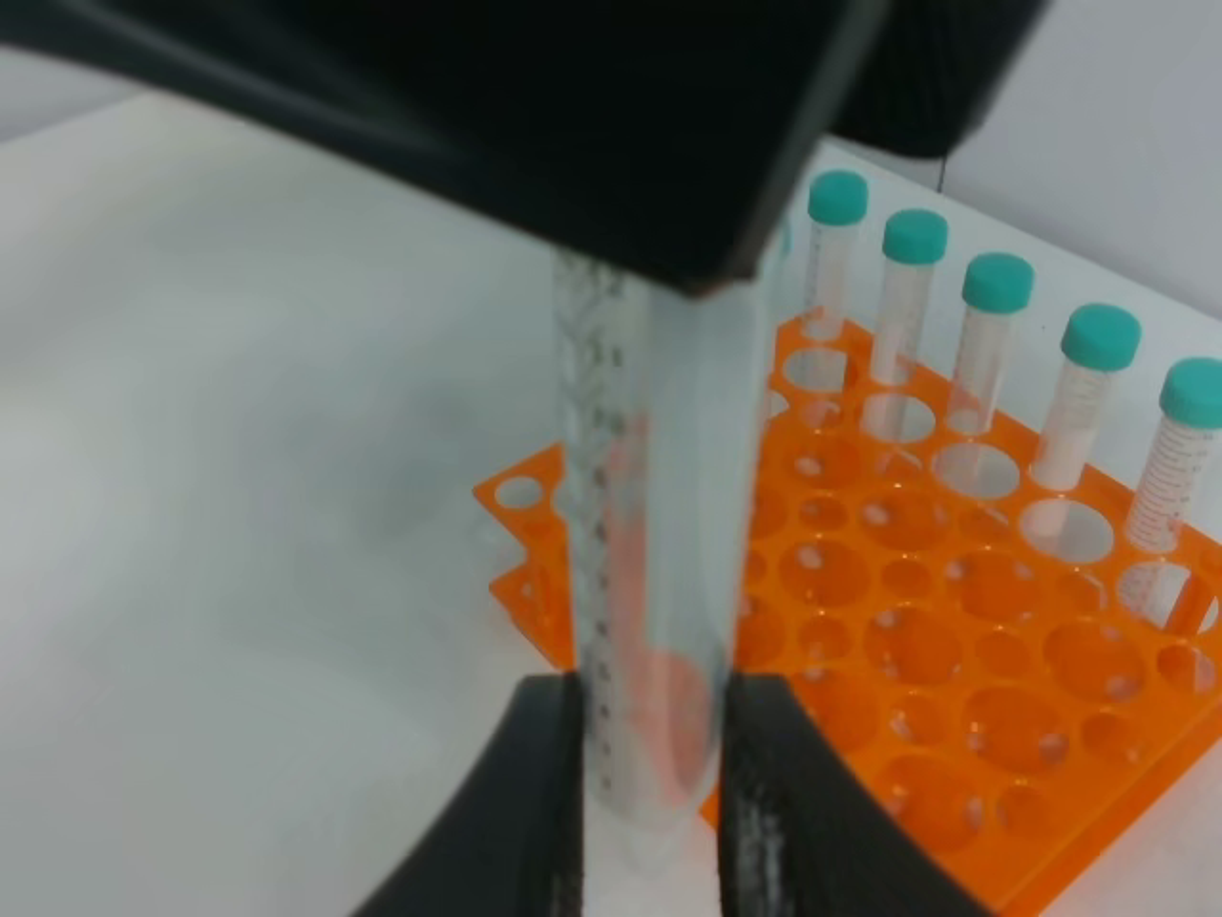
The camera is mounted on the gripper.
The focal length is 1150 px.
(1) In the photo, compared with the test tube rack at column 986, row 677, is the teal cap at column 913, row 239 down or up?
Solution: up
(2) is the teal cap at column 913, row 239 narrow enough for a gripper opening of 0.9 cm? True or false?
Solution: false
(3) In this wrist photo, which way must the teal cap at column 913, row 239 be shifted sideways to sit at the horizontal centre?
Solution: left
